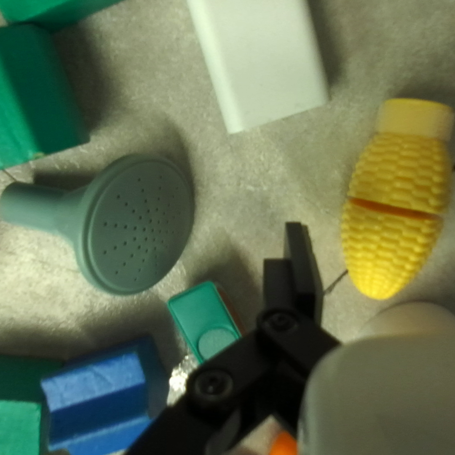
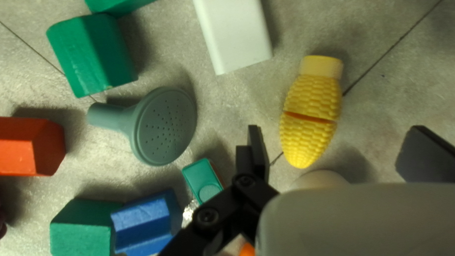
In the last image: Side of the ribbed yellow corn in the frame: right.
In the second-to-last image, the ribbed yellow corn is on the right.
